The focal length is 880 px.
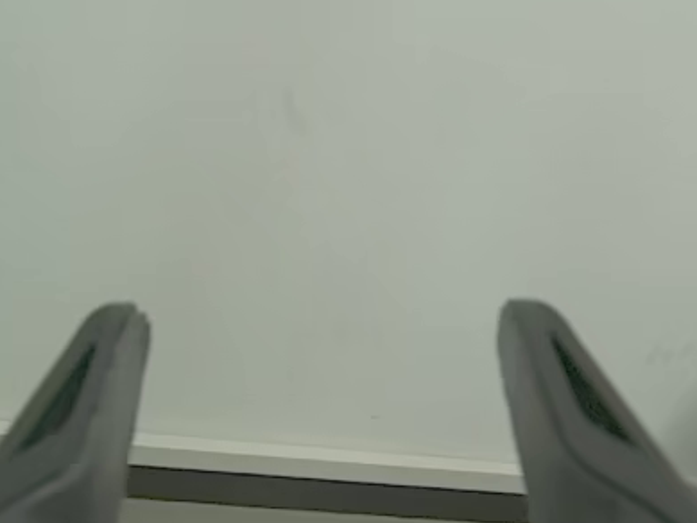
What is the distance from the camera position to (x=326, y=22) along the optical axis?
22.97 inches

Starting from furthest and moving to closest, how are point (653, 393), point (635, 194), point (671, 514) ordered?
point (653, 393) → point (635, 194) → point (671, 514)

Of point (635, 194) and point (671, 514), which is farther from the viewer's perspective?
point (635, 194)

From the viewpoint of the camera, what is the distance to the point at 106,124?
595mm

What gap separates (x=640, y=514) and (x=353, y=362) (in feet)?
2.153

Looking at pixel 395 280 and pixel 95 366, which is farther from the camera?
pixel 395 280

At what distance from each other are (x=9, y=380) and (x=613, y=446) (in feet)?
2.223

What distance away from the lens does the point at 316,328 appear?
2.319 ft

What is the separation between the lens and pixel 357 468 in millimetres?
776

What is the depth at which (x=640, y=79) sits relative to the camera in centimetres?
63.8

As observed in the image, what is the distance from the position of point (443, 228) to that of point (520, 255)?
7.1cm

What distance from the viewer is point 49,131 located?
0.591m

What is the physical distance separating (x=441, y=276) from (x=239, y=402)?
0.656 feet

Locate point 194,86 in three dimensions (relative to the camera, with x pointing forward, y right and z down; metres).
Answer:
(0.591, -0.105, -0.119)

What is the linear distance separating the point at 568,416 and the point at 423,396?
683 mm

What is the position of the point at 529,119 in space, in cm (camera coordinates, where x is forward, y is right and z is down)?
(64.1, 13.0, -10.3)

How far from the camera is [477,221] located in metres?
0.678

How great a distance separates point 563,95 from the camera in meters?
0.636

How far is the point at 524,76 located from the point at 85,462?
0.580m

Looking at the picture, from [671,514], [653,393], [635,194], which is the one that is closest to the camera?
[671,514]

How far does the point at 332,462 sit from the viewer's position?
76.8 cm

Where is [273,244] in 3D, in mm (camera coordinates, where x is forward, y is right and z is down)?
(663, -57, -13)

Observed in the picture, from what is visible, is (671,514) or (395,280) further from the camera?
(395,280)
